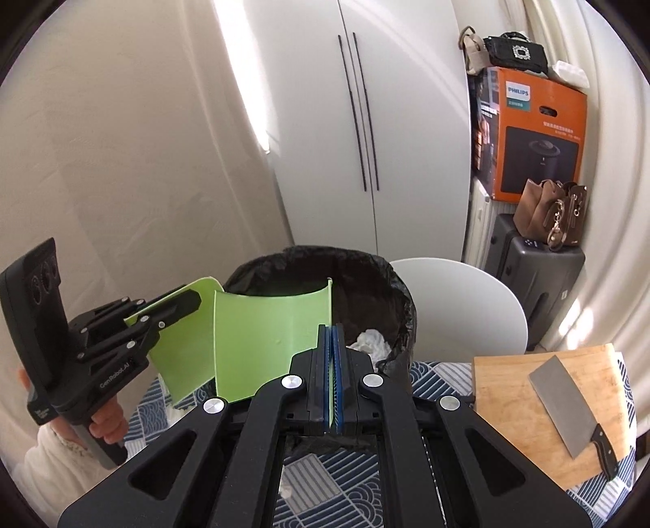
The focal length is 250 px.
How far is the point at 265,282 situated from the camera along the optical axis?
34.4 centimetres

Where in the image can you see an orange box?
[532, 138]

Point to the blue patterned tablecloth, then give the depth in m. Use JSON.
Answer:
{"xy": [321, 483], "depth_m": 0.243}

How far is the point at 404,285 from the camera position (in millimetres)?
252

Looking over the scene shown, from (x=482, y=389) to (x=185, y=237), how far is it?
2.854 ft

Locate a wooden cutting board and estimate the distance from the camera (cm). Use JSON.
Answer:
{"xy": [516, 398], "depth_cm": 25.0}

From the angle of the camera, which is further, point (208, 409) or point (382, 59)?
point (382, 59)

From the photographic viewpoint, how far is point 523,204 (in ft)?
2.135

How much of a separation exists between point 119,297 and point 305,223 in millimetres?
1083

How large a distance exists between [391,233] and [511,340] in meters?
1.025

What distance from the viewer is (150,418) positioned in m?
0.337

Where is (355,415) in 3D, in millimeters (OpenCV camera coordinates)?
(10, 45, 68)

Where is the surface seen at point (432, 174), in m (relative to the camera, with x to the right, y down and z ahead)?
(0.514, -0.449, 1.045)

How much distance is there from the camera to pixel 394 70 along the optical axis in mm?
779

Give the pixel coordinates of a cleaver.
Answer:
(569, 410)

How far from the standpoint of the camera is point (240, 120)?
3.070 feet

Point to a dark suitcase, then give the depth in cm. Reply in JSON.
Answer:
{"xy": [536, 276], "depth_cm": 65.6}

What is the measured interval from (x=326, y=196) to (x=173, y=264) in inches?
33.54

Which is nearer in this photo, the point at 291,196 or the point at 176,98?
the point at 176,98

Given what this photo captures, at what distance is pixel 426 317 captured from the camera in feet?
1.548

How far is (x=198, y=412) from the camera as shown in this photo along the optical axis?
0.060 meters

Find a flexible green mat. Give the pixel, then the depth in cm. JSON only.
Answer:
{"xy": [260, 337], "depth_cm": 15.7}

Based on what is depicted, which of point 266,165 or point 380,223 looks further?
point 380,223
